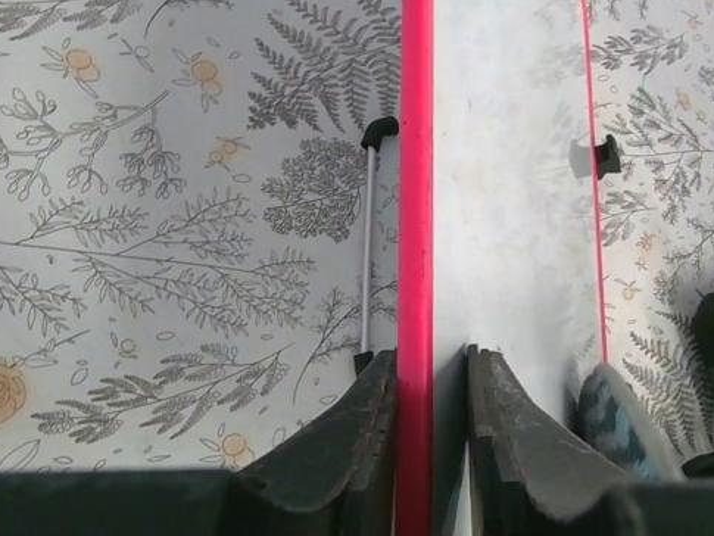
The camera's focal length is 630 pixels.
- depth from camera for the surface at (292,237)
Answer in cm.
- That's 34.4 cm.
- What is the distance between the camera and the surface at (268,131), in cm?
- Estimated at 35.3 cm.
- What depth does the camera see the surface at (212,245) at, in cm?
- Estimated at 33.1 cm.
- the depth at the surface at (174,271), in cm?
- The camera is 32.3 cm from the surface at (174,271).
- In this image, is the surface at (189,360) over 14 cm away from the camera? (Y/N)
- Y
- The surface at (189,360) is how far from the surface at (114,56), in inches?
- Somewhere around 6.2 in.
